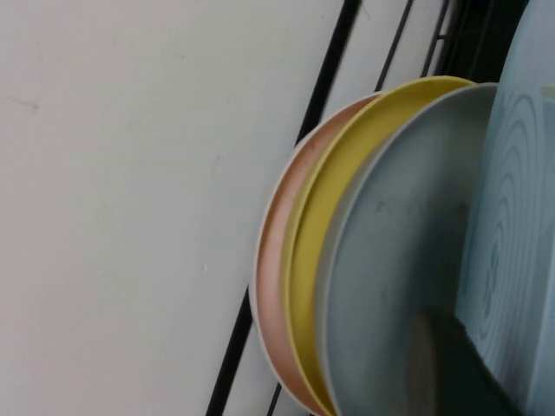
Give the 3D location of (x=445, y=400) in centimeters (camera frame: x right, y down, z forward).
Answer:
(2.5, 2.7, 7.6)

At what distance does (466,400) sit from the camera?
0.250ft

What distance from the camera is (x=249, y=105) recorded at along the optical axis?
34.4 cm

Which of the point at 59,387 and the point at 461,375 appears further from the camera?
the point at 59,387

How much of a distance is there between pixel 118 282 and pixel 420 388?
23.8 centimetres

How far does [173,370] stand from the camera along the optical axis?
33.9 cm

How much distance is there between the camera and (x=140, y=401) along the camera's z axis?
323 millimetres

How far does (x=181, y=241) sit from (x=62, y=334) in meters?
0.086

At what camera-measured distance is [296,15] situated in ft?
1.167

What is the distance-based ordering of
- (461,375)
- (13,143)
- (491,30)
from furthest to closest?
(491,30) → (13,143) → (461,375)

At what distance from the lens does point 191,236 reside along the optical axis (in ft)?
1.091

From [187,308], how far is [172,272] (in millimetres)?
28

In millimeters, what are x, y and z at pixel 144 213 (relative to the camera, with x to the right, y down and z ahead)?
(-77, -1, 311)

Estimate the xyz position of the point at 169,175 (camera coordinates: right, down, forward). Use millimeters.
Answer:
(-63, -24, 317)

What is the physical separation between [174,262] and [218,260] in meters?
0.031

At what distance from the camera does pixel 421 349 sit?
10.1 cm

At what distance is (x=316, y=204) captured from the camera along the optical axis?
9.31 inches

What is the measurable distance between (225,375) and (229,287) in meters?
0.062

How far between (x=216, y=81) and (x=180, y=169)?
0.197 feet

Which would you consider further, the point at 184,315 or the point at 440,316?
the point at 184,315

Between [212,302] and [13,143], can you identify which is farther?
[212,302]

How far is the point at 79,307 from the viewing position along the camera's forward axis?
29.4 cm

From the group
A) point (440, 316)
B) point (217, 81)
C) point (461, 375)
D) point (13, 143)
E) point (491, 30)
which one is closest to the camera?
point (461, 375)
